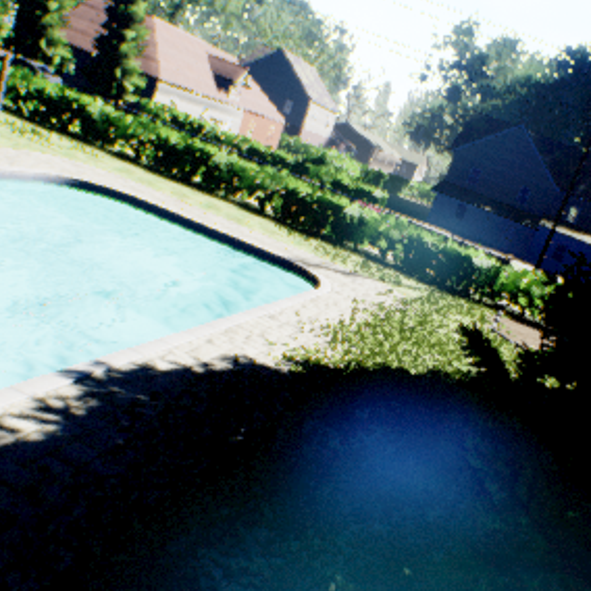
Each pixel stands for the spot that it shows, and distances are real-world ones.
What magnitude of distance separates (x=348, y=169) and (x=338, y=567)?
49673 millimetres

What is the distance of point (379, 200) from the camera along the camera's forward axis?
151ft

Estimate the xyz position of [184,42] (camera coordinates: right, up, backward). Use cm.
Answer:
(-927, 2216, -6305)

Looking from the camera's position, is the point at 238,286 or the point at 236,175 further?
the point at 236,175

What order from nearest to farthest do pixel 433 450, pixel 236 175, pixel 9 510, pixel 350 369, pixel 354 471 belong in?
1. pixel 9 510
2. pixel 354 471
3. pixel 433 450
4. pixel 350 369
5. pixel 236 175

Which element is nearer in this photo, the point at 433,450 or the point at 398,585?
the point at 398,585

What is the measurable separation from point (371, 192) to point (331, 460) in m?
38.3

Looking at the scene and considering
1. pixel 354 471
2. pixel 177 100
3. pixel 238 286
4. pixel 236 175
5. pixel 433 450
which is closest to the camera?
pixel 354 471

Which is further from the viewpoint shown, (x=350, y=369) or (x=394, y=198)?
(x=394, y=198)

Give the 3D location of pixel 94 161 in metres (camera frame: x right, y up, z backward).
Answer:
(-7.82, 5.33, -29.11)

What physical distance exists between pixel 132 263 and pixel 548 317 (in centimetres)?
1645

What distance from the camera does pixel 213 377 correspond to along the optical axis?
36.9 ft

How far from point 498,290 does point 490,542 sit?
20.3 meters

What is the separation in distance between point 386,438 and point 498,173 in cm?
5515

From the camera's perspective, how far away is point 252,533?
293 inches

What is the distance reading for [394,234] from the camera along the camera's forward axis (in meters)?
28.7

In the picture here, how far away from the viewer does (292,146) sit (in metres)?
80.9

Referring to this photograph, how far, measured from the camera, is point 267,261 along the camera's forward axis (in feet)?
75.3

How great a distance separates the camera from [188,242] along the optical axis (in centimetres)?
2391

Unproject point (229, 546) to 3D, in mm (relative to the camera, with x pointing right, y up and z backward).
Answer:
(-664, -2651, -7085)

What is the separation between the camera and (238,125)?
225ft

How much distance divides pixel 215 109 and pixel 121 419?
190 feet

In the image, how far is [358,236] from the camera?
29.4 metres
